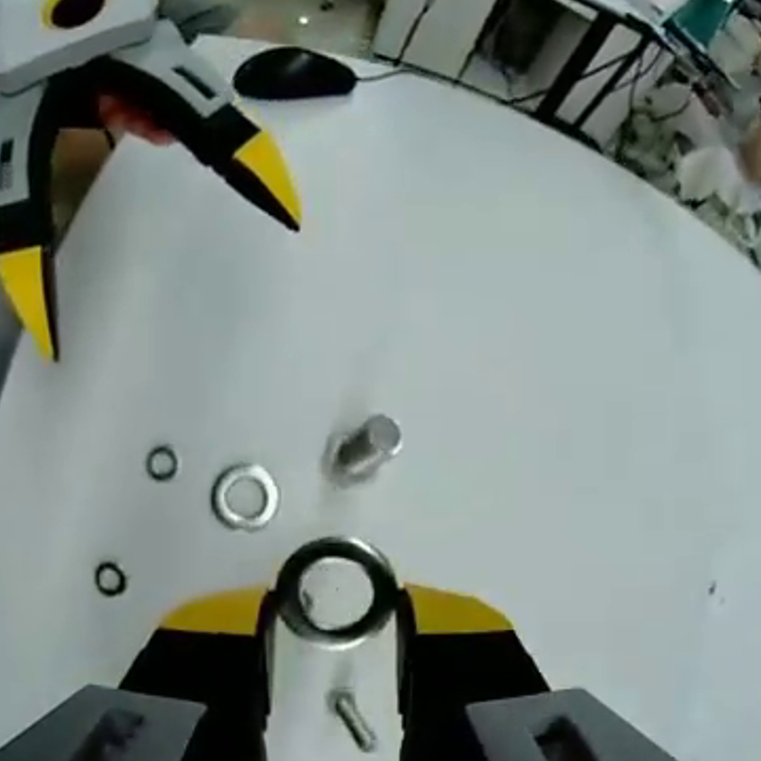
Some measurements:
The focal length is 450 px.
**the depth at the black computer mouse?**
314 millimeters.

